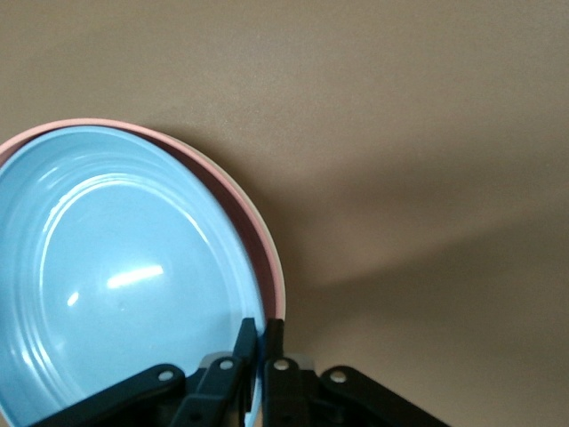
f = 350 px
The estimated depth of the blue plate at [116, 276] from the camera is 7in.
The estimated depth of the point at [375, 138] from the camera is 8in.
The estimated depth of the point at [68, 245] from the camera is 7in.
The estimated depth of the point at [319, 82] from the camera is 8in.
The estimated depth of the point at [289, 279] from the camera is 9in.
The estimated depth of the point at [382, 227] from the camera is 8in.
